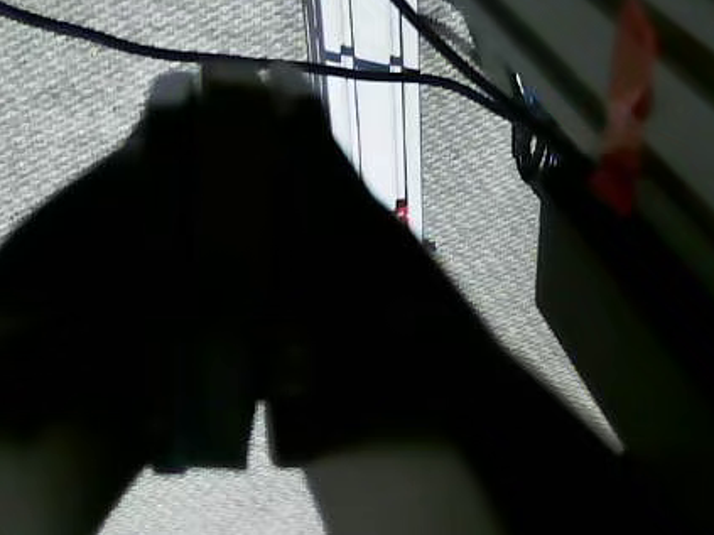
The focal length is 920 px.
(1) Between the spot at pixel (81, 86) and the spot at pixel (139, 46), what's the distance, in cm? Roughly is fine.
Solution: 5 centimetres.
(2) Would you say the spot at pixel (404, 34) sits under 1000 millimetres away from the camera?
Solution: Yep.
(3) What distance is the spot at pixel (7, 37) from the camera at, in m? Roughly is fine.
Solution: 0.58 metres.
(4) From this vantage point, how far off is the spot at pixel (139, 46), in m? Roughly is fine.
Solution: 0.61 metres.
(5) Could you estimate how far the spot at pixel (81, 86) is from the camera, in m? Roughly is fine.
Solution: 0.62 metres.
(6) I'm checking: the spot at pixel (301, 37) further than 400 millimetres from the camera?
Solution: Yep.
